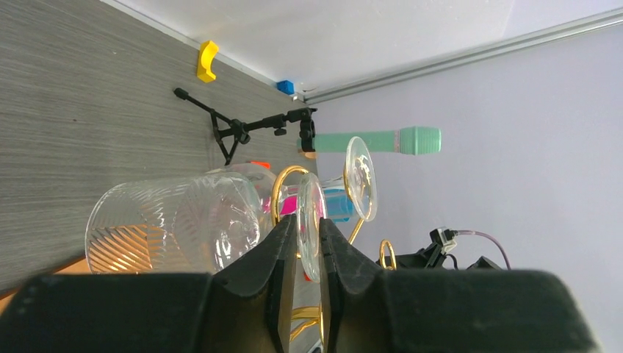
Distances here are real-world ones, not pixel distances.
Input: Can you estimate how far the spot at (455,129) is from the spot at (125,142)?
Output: 82.3cm
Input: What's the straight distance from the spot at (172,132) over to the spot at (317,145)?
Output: 24.3cm
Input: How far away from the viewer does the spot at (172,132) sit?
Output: 52.5cm
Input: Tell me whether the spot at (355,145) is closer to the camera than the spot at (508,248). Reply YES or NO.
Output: YES
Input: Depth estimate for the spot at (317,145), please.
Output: 54.0cm
